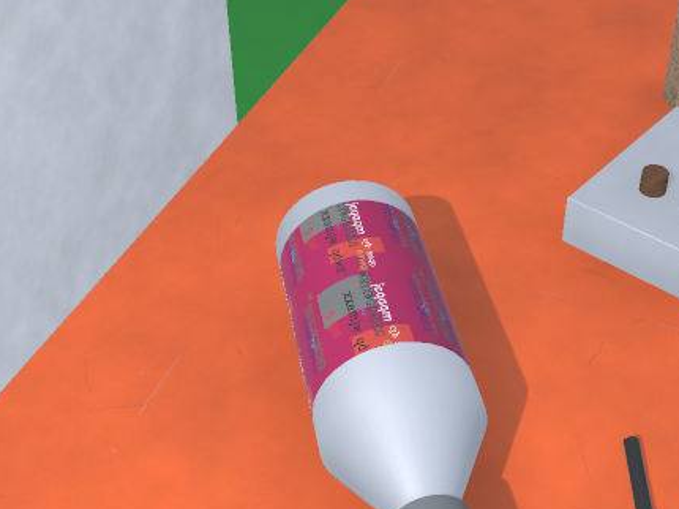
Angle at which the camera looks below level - 40 degrees
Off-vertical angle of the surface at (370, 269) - 89 degrees
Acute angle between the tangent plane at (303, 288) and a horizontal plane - 56 degrees
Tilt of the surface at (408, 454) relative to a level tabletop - 33 degrees
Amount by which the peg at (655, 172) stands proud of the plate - 1 cm
